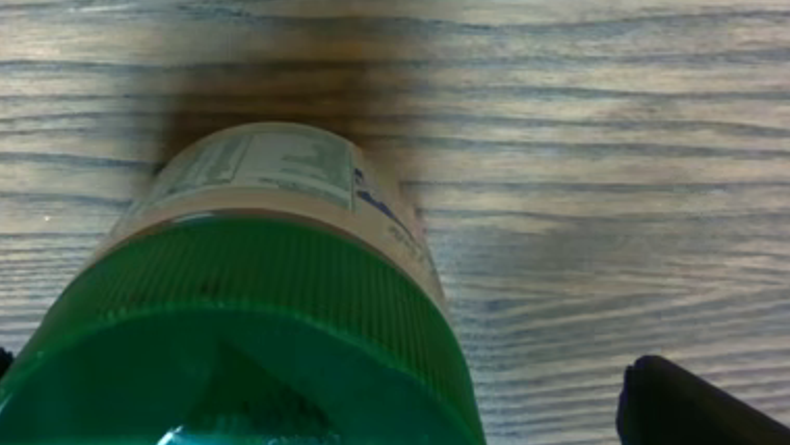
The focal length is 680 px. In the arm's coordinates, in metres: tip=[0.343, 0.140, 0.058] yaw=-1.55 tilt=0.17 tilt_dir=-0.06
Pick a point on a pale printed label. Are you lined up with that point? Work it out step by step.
Pale printed label: at (279, 167)
Where the gripper would land: (321, 387)
Error right in the image ≈ -0.006 m
Error up in the image ≈ 0.025 m
Image right, in the arm's axes = (cos(yaw), sin(yaw)) = (cos(-1.55), sin(-1.55)) = (0.021, -1.000)
Image up, in the arm's axes = (-sin(yaw), cos(yaw)) = (1.000, 0.021)
Move = error right × image right + error up × image up = -0.006 × (0.021, -1.000) + 0.025 × (1.000, 0.021) = (0.025, 0.007) m
Goal = tip + move = (0.343, 0.140) + (0.025, 0.007) = (0.368, 0.147) m
Length of the move = √(0.025² + 0.007²) = 0.026 m
Lined up (within 0.02 m)? 0.026 ≥ 0.02, so no
